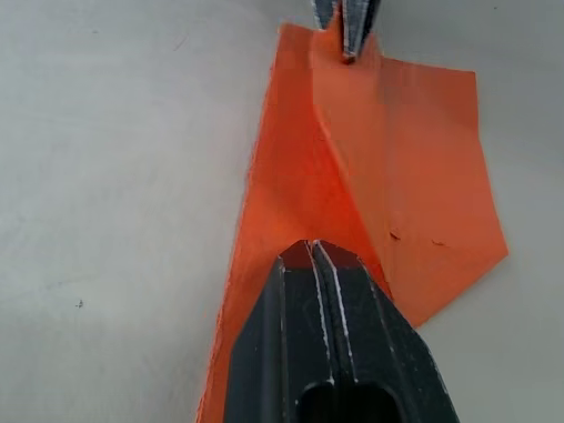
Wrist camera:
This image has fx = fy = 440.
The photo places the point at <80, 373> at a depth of 8 centimeters.
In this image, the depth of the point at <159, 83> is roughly 13 centimeters.
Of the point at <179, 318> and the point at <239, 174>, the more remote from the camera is the point at <239, 174>.
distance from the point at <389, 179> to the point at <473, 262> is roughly 3 centimeters
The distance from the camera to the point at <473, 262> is 11 centimeters.
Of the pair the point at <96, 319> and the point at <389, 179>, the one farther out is the point at <389, 179>.
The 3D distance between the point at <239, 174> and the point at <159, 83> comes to 4 centimeters.
